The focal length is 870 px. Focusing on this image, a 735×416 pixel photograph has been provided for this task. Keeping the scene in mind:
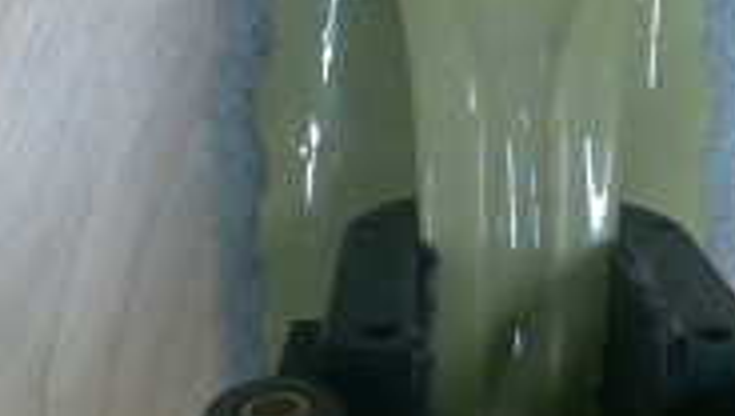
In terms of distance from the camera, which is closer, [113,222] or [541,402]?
[541,402]

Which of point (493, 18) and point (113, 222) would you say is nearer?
point (493, 18)

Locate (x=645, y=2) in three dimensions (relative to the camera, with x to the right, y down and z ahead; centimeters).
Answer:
(3.5, -2.6, 10.9)

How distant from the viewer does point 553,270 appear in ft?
0.303

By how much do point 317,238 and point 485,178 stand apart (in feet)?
0.115

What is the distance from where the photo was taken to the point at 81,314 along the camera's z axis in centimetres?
18.5

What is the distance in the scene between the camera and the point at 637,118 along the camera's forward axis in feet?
0.367

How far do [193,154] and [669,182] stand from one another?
0.097 m

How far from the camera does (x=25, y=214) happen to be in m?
0.184

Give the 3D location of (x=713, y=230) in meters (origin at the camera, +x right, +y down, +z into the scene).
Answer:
(0.055, 0.004, 0.135)

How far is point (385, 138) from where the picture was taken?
4.34 inches

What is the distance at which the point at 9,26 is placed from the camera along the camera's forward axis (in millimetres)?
178

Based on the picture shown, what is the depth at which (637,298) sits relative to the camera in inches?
3.31

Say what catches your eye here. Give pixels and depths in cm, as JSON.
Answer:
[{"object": "green scrubbing sponge", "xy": [489, 70], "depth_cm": 9.3}]

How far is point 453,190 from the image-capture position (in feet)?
0.303

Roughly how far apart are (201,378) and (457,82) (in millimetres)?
113

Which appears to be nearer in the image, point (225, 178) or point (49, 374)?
point (225, 178)
